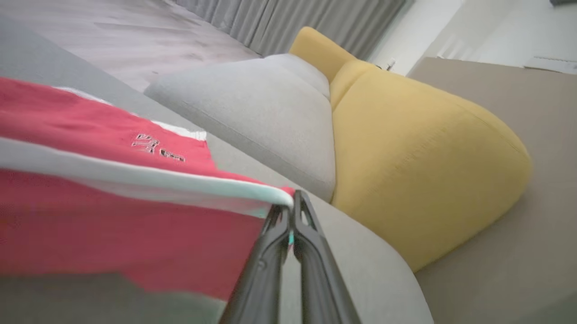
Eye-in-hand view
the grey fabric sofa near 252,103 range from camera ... 0.653 metres
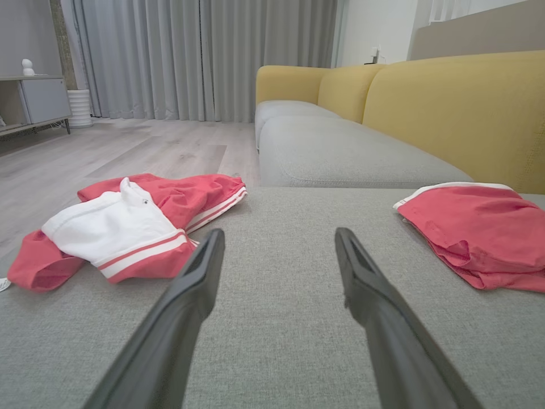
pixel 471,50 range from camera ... 1.243 metres
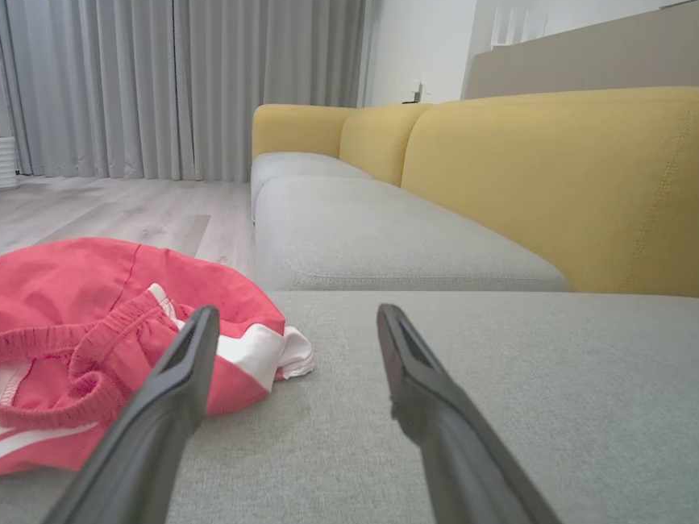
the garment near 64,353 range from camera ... 0.208 metres
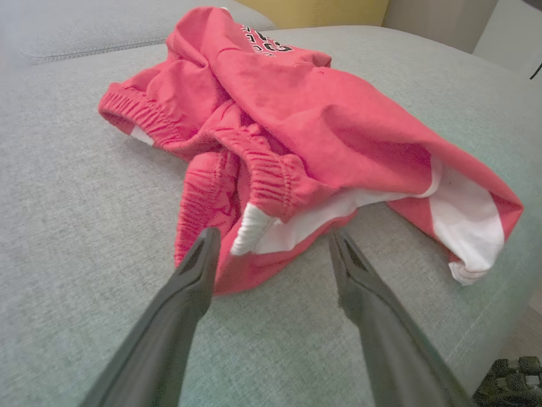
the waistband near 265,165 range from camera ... 0.110 metres
